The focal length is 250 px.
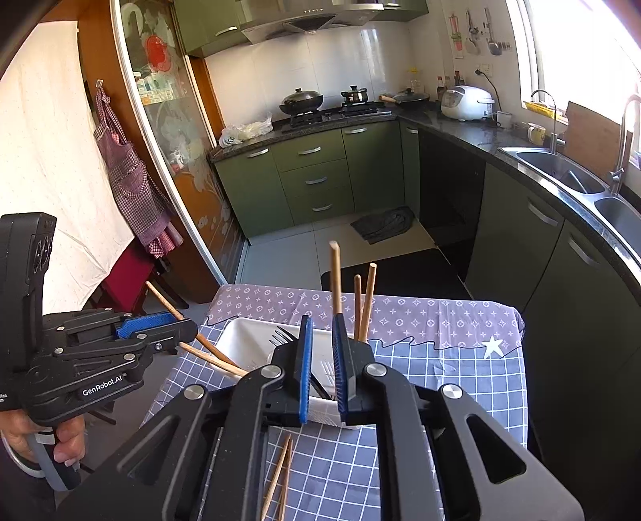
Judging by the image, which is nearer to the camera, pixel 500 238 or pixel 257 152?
pixel 500 238

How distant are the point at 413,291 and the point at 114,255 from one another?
5.013 ft

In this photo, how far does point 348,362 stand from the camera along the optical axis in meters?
0.083

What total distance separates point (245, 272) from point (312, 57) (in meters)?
1.782

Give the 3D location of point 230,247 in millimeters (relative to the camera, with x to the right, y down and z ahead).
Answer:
(-599, -119, 1617)

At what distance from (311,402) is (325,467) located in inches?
6.11

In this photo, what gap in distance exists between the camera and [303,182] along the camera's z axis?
1639mm

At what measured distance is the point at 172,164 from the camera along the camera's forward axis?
101.8 cm

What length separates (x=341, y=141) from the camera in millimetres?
1457

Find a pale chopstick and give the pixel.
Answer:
(336, 276)

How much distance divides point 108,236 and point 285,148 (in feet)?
3.828

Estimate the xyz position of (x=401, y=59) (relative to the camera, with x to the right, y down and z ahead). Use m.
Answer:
(0.694, -1.712, 1.441)

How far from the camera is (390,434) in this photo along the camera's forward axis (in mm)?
51

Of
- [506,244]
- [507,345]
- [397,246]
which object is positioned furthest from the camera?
[397,246]

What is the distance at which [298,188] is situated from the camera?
1.665 metres

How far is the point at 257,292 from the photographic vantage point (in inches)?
19.70

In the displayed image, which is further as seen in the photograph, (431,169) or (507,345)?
(431,169)

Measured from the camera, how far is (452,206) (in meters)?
1.075

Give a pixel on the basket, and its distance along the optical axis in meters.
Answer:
(240, 332), 0.249 meters
